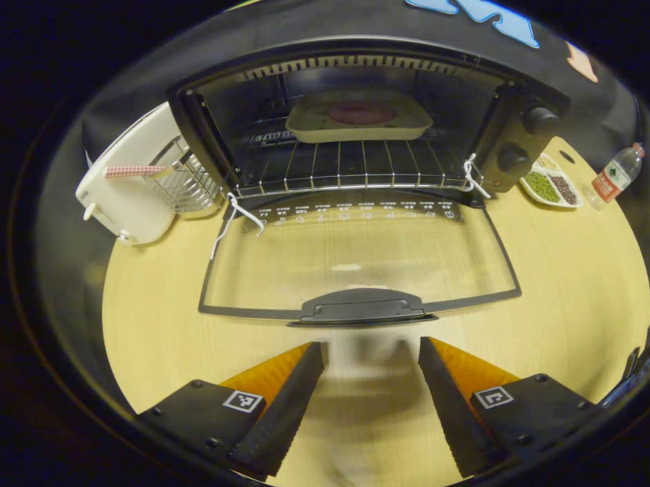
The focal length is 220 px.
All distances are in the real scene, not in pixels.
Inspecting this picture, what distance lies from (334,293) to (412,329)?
0.076 m

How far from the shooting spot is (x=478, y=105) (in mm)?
123

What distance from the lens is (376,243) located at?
212mm

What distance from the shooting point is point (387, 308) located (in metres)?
0.159

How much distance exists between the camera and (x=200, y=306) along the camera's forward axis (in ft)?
0.670

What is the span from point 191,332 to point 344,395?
177 mm

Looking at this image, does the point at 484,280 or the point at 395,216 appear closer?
the point at 484,280

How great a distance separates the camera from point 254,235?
9.54 inches

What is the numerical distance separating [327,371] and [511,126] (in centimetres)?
29.0

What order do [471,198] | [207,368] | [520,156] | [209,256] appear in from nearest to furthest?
[520,156]
[207,368]
[471,198]
[209,256]

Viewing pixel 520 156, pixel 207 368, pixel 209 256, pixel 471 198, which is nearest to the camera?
pixel 520 156

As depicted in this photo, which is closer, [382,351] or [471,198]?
[382,351]

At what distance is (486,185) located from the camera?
7.22 inches

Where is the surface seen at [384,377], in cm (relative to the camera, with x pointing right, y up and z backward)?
(4.3, -12.7, -14.7)

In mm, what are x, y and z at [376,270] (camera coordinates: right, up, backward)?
(47, -28, -198)

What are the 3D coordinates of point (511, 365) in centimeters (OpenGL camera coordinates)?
(16.9, -13.5, -12.0)

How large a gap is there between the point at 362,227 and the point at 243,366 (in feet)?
0.652

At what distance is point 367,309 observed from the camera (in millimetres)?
162

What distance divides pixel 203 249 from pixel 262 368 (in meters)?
0.196

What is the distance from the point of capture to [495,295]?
158mm

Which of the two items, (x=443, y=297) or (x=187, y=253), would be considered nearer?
(x=443, y=297)

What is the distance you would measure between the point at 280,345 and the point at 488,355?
0.629 ft

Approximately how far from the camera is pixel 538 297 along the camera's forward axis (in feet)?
0.477
